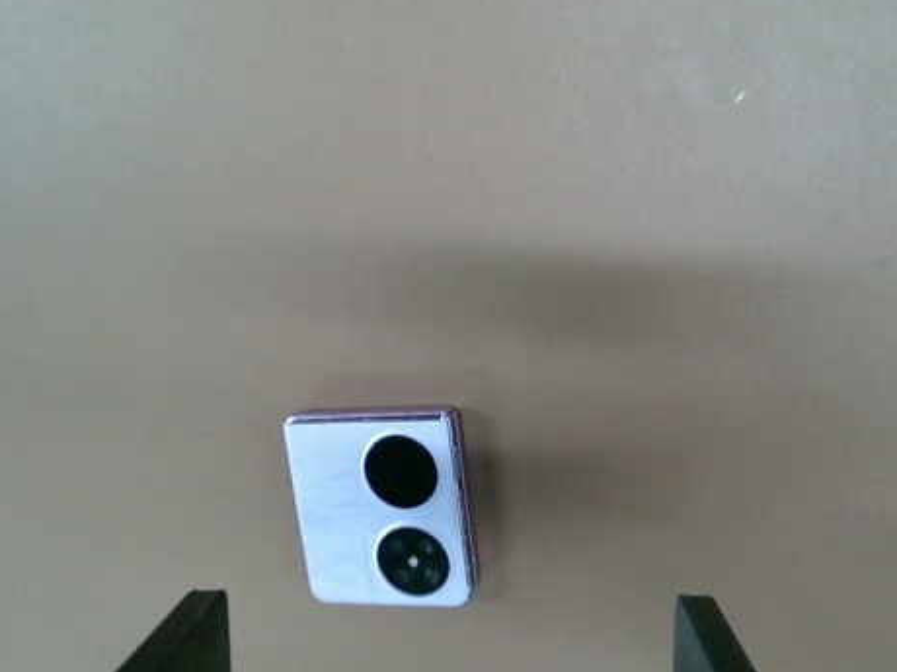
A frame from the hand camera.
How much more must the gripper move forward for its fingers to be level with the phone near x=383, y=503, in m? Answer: Approximately 0.150m
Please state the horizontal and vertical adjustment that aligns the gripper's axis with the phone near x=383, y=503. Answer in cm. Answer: Left 3.9cm / down 2.5cm
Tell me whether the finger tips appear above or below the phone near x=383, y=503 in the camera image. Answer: Below
